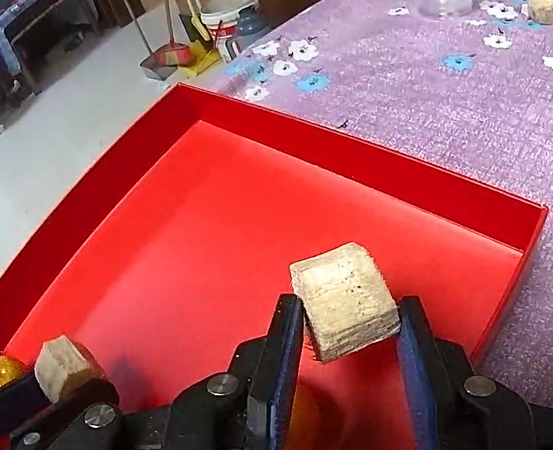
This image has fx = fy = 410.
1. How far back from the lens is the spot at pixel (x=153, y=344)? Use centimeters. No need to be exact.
Roughly 19 centimetres.
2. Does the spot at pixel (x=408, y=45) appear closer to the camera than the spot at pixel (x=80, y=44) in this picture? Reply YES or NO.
YES
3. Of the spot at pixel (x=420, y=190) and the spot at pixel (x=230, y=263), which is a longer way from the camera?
The farther one is the spot at pixel (x=230, y=263).
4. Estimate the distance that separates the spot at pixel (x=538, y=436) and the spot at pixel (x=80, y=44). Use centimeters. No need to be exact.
Roughly 423 centimetres.
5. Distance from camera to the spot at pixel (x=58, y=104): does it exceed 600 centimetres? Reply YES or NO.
NO
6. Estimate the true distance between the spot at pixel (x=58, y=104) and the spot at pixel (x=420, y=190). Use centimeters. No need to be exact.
It's about 305 centimetres.
